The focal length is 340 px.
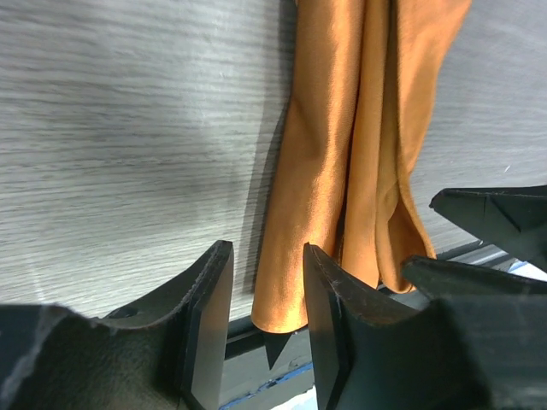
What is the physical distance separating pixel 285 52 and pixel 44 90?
0.288ft

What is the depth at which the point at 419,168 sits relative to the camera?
24.0 cm

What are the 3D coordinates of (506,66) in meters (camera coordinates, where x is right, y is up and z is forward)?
(0.160, 0.097, 0.229)

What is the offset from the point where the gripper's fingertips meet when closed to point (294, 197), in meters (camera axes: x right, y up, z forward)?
(0.013, 0.023, 0.009)

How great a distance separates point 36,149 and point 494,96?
0.279m

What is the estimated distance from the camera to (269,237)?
0.176m

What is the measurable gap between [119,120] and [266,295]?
11.8 cm

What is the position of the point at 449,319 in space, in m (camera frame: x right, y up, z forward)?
(0.018, -0.012, 0.034)

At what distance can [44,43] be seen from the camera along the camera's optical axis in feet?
0.315

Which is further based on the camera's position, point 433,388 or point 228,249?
point 228,249

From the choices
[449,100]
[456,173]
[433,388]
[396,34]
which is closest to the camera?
[433,388]

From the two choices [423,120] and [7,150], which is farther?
[423,120]

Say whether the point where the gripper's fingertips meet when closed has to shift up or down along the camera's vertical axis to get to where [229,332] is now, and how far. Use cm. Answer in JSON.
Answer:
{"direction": "down", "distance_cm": 7.0}

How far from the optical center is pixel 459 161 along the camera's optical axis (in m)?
0.265

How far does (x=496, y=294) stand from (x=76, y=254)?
0.169 meters

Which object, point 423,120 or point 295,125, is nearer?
point 295,125

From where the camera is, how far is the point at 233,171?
0.511ft

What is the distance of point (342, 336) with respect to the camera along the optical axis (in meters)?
0.069

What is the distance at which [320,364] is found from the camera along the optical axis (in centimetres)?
9.8

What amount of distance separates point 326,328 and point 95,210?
0.099 meters

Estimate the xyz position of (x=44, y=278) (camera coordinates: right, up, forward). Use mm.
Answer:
(-93, -29, 134)

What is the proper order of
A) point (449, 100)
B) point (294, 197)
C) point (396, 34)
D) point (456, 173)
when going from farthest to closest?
1. point (456, 173)
2. point (449, 100)
3. point (294, 197)
4. point (396, 34)

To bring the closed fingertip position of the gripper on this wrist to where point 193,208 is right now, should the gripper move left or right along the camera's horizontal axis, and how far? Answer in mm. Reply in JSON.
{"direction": "left", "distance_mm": 34}

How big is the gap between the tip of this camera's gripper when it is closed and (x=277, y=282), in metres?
0.039

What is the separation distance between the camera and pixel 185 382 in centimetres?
6.8

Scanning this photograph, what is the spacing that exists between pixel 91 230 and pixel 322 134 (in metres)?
0.102

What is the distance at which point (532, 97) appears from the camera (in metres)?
0.273
